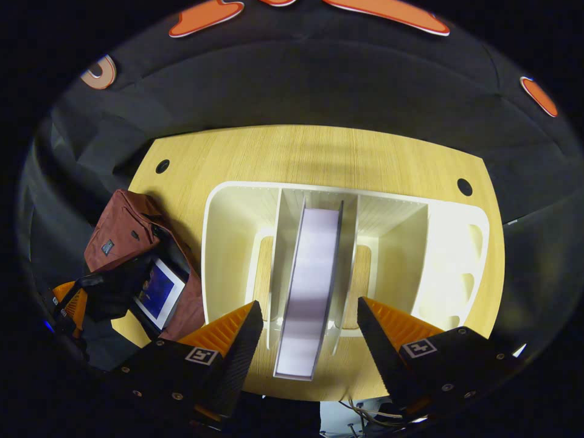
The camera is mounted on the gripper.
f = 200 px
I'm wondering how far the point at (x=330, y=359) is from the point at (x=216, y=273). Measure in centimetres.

About 29.2 centimetres.

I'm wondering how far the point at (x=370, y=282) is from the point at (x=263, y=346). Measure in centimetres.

About 26.2 centimetres.

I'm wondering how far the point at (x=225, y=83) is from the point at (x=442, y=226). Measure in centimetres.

About 45.4 centimetres.

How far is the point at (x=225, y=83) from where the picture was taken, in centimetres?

28.6 centimetres from the camera.

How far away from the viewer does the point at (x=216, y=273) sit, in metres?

Estimated at 0.243 metres.

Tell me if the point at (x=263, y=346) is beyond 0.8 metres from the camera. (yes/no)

No

